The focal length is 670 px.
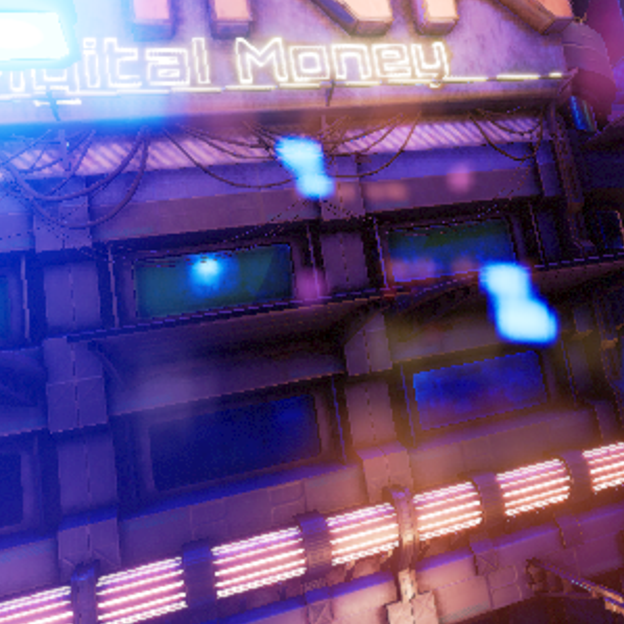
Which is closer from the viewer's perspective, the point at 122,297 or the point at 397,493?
the point at 397,493

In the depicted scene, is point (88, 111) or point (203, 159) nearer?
point (88, 111)

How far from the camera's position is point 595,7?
51046mm

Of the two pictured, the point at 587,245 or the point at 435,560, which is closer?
the point at 435,560

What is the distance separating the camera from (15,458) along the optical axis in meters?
12.4

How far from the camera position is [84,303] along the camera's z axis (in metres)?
12.6

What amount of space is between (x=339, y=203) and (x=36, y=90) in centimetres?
557

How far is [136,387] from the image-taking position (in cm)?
1214

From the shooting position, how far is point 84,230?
479 inches

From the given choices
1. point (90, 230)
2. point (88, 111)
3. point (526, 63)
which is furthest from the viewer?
point (526, 63)

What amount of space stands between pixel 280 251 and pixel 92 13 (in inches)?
215

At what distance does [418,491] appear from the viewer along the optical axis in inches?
495

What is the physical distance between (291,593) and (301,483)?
5.92 ft

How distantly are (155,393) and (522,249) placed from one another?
811 centimetres

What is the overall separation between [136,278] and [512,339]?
7.46 metres

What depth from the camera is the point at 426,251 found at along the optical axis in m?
14.1

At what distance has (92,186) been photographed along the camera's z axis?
462 inches

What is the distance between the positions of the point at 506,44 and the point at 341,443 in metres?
8.73

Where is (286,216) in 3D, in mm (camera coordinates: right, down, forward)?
(-450, -1910, 12964)

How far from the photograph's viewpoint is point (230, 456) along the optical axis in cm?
1297

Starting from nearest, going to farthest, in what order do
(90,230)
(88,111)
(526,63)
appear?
(88,111) < (90,230) < (526,63)

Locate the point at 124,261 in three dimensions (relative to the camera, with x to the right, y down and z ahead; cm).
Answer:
(-341, -101, 1287)

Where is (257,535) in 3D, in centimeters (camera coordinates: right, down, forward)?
(-82, 360, 1184)
